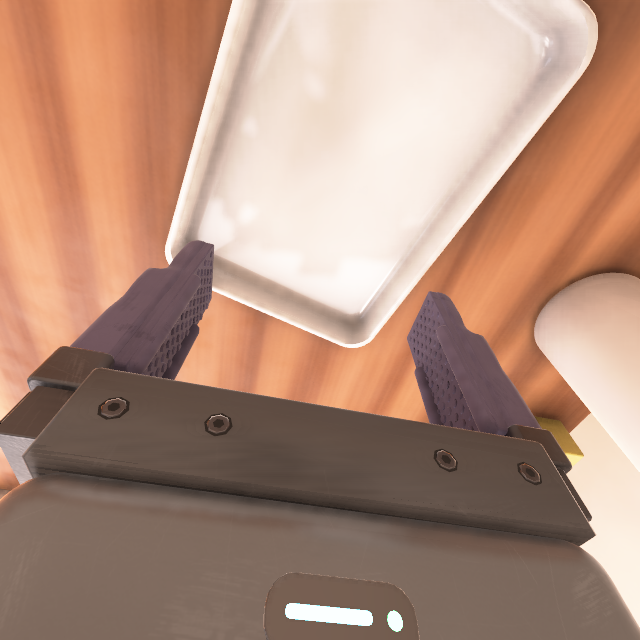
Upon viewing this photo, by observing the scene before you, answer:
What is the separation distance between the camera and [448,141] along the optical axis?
0.547 ft

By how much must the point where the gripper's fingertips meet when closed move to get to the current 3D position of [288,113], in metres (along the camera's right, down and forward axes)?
(-0.015, -0.088, 0.008)

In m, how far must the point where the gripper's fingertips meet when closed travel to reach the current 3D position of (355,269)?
0.06

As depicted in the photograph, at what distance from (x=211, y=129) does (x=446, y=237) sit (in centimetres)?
12.3

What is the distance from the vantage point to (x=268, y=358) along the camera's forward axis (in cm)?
25.6

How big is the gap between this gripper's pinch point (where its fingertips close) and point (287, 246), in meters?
0.06

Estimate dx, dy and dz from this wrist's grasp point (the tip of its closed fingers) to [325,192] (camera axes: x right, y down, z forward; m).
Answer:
(0.004, -0.058, 0.029)

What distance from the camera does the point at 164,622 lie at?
1.46 inches

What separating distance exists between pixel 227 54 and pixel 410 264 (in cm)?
13.1

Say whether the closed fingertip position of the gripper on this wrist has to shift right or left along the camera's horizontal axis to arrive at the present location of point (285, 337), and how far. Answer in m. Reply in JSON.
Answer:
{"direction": "left", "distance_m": 0.025}

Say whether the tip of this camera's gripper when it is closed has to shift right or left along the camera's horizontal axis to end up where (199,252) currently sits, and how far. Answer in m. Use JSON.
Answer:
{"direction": "left", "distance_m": 0.046}

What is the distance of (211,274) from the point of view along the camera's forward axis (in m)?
0.14

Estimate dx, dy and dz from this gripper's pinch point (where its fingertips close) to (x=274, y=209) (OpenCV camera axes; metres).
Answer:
(-0.025, -0.050, 0.034)

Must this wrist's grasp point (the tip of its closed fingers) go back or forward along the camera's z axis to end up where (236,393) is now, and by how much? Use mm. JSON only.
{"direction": "back", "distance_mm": 87}

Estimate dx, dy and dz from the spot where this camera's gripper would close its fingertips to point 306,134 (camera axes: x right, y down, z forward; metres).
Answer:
(-0.006, -0.080, 0.013)

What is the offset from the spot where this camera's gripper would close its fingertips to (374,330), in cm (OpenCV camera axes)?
(3.4, 1.8, 5.2)

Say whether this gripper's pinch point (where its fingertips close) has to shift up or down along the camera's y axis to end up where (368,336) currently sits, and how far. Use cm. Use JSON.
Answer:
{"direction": "down", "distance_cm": 2.2}

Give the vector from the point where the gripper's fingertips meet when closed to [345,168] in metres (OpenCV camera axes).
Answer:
(0.014, -0.067, 0.022)

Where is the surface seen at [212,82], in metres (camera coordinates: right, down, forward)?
(-0.043, -0.096, 0.135)

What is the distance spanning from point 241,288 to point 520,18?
7.05 inches
